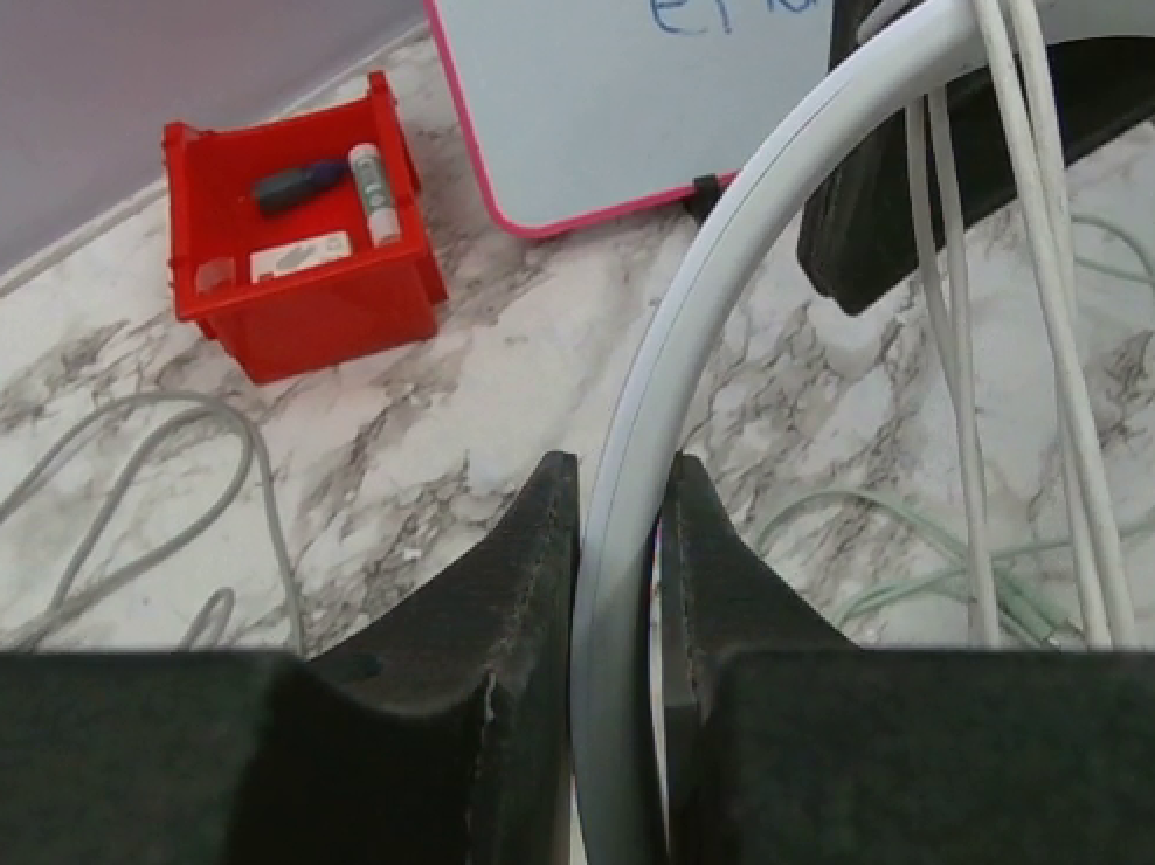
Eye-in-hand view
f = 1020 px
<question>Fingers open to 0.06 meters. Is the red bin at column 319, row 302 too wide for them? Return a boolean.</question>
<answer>True</answer>
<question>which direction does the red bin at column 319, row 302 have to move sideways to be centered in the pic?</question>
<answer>Right</answer>
